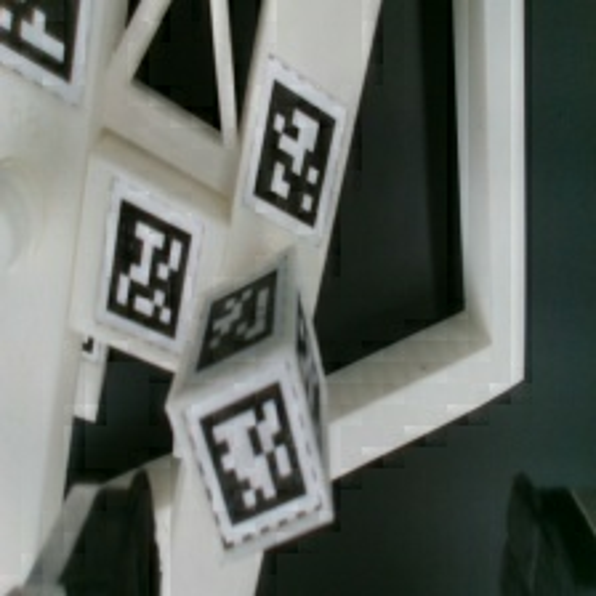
> Measured side to side, is the white tagged block at pixel 246,408 larger than 100 millimetres?
No.
